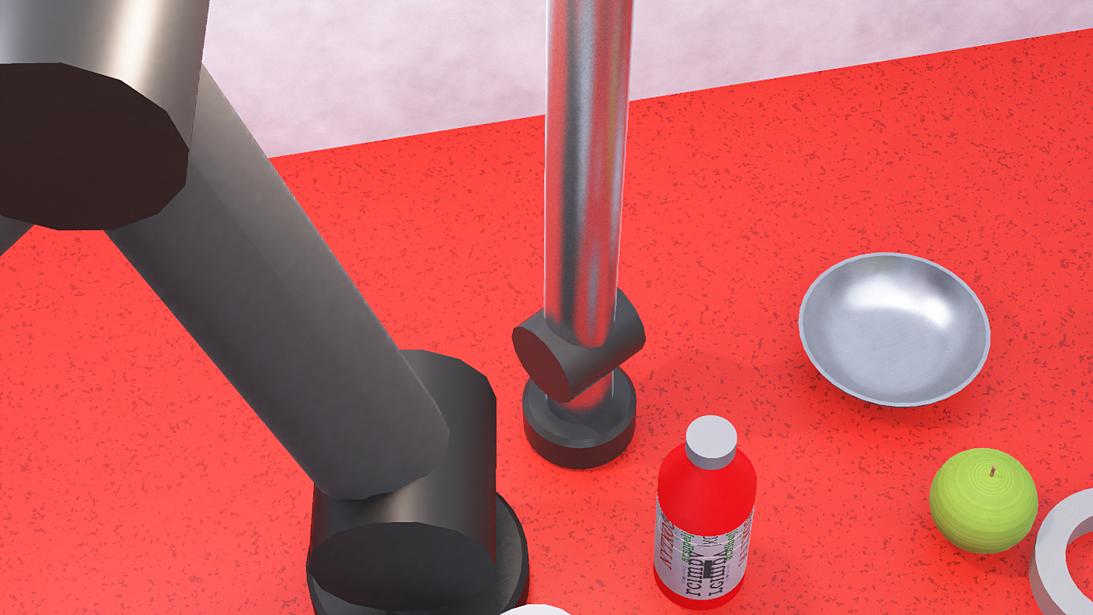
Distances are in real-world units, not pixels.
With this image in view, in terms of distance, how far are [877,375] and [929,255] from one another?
0.393 feet

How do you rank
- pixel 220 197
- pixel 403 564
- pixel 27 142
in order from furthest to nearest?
pixel 403 564, pixel 220 197, pixel 27 142

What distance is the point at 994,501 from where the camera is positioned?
1.192 meters

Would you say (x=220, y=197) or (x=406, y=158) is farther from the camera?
(x=406, y=158)

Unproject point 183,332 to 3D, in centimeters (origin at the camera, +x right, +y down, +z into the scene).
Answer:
(-26.2, 1.8, 135.8)

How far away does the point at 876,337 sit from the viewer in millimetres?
1339

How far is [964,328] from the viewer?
132.5 cm

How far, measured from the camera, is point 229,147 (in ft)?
2.852

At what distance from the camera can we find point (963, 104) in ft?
4.839

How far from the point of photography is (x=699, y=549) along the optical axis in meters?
1.154

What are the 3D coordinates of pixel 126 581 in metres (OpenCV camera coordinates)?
(-0.276, 0.180, 1.239)

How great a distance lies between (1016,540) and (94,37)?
0.705 meters

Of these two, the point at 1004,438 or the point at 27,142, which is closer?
the point at 27,142

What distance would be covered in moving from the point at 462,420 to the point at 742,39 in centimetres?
48.5

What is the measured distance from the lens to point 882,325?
1.345 m

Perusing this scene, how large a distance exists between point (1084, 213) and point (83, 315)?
0.745 metres

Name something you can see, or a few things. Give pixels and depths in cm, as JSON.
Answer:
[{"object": "bowl", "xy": [894, 329], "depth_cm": 134.2}]

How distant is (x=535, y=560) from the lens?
4.074 feet
